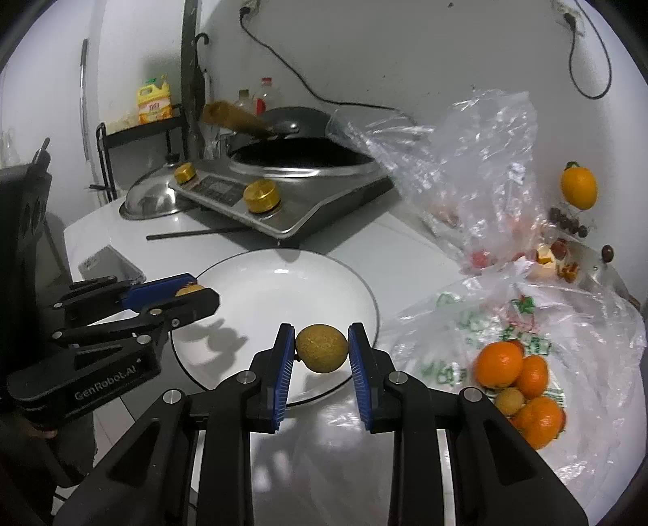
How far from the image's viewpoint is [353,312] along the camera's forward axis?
0.218m

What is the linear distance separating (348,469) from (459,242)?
1.040 feet

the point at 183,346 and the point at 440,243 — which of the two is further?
the point at 440,243

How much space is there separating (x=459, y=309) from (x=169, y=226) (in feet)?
1.509

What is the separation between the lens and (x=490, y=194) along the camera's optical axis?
0.272 m

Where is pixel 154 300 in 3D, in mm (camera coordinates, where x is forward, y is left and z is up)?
(145, 115, -25)

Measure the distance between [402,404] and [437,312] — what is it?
184 millimetres

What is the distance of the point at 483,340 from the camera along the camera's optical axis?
201 millimetres

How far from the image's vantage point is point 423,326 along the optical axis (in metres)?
0.214

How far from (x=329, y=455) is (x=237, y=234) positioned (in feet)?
1.041

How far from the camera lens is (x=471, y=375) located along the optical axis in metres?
0.174

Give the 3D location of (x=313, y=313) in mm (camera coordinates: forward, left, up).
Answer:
(234, 7, -47)

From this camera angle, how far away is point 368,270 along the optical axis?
300 millimetres

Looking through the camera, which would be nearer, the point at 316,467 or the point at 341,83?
the point at 316,467

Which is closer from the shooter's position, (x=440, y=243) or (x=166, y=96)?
(x=440, y=243)

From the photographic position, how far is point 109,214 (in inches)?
17.72

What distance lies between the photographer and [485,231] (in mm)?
281
